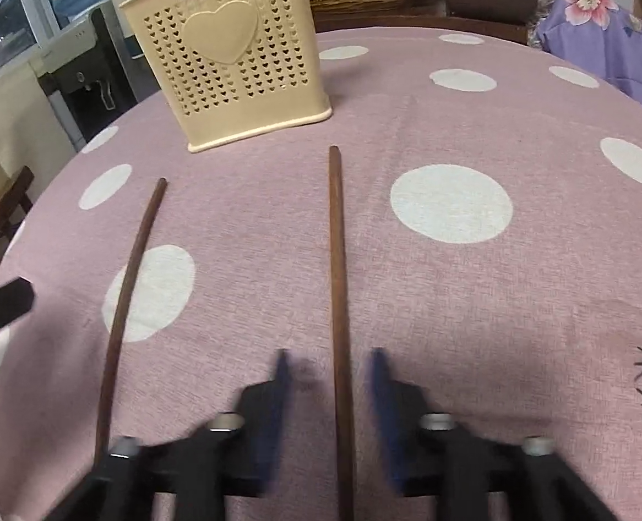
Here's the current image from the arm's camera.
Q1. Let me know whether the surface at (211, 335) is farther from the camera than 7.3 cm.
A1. Yep

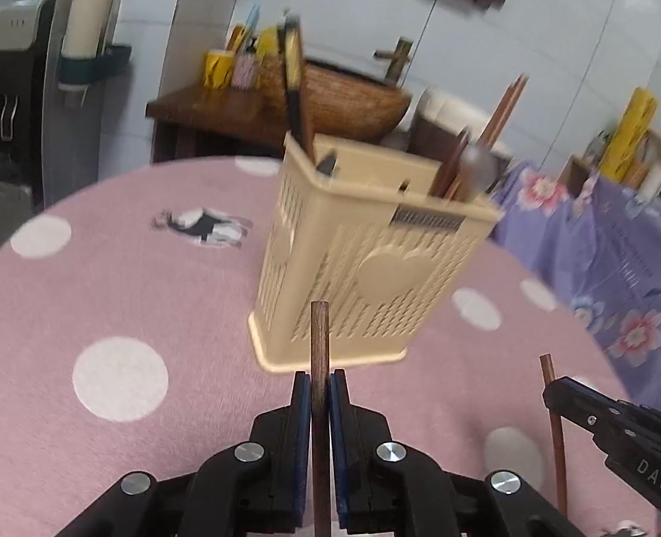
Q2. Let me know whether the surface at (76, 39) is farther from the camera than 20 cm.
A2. Yep

